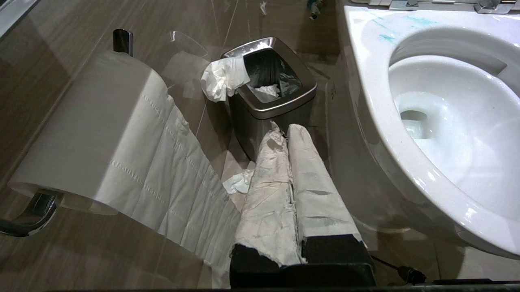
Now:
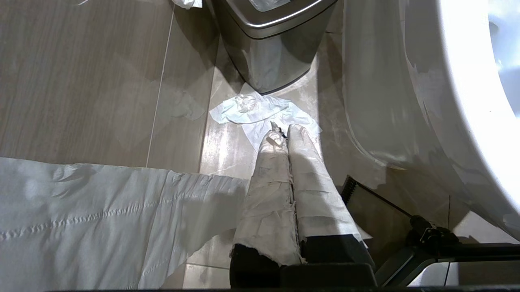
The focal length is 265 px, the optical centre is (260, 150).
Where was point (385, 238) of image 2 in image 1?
out of view
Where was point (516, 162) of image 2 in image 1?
[422, 169]
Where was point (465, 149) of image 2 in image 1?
[392, 165]
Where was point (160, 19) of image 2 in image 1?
[198, 106]
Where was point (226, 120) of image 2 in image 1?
[234, 190]
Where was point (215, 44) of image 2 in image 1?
[229, 134]
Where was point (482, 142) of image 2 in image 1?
[399, 158]
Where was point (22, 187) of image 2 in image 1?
[175, 119]
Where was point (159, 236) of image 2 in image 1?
[198, 205]
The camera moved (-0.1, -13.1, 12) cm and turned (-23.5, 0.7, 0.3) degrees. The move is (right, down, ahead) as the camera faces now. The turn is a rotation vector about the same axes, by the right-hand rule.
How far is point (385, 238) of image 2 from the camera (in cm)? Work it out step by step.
Same point in image 1: out of view, so can't triangulate
Depth ≈ 58.9 cm
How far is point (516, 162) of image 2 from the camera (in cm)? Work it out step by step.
Same point in image 1: (422, 169)
Lens distortion: too large to triangulate
Depth ≈ 22.3 cm
